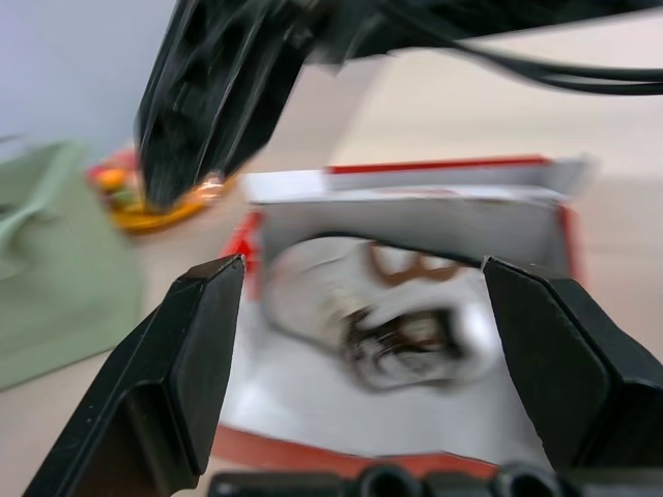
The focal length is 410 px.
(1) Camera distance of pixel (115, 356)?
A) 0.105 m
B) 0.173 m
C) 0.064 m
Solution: C
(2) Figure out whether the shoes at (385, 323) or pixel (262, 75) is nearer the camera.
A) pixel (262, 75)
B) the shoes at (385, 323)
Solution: A
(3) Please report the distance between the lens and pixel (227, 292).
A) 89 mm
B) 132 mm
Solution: A
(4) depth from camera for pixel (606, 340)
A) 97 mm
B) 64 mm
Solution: B
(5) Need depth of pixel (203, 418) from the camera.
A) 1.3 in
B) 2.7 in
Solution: B
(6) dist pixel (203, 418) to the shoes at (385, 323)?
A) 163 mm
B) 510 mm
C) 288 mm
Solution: A
